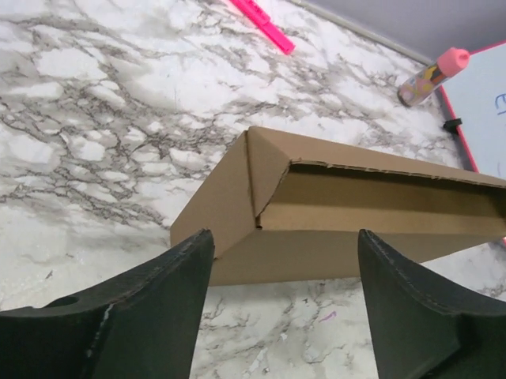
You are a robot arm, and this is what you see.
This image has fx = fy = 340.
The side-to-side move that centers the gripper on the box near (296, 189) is 0.5 cm to the right.
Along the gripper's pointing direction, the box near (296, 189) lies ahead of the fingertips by 4.8 cm.
